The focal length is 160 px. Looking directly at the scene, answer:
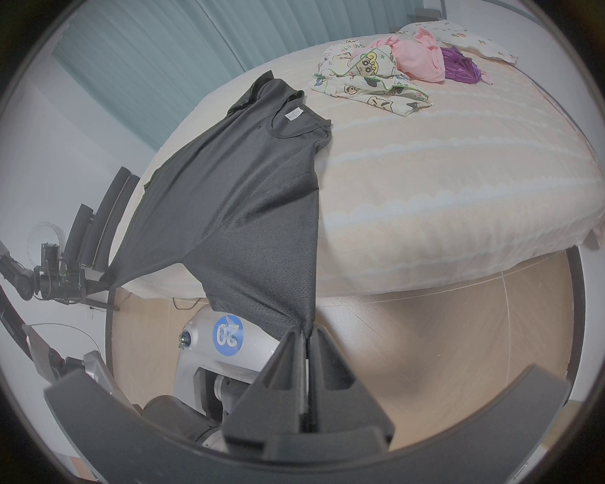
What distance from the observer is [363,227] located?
148mm

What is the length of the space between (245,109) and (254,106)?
4.4 cm

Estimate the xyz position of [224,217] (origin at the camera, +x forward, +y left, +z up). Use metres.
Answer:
(0.191, 0.097, 0.030)

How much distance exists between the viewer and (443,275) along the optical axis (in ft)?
0.492

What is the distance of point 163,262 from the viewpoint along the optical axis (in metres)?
0.219

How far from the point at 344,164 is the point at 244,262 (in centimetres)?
15.2

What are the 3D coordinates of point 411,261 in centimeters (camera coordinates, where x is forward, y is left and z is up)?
(14.3, -10.8, -1.9)

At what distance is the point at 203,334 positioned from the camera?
34.6 centimetres

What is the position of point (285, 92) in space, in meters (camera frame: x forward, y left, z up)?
(0.304, 0.039, 0.357)

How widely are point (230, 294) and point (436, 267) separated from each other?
0.214 meters

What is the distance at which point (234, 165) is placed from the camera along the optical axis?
232 mm

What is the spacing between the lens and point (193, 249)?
188mm

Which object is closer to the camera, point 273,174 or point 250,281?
point 250,281

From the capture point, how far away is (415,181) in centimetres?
14.0

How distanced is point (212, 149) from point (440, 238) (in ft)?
1.327

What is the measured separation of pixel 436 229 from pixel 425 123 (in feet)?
0.525

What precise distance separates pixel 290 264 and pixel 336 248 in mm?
49

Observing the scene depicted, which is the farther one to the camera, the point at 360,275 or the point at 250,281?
the point at 360,275

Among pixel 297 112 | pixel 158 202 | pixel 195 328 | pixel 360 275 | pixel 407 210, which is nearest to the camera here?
pixel 407 210

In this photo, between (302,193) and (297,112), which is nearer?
(302,193)

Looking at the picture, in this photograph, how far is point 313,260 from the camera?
131 millimetres

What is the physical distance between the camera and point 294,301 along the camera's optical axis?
0.381ft

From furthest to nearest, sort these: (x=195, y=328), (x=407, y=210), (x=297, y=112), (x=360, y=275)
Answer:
(x=195, y=328) > (x=297, y=112) > (x=360, y=275) > (x=407, y=210)
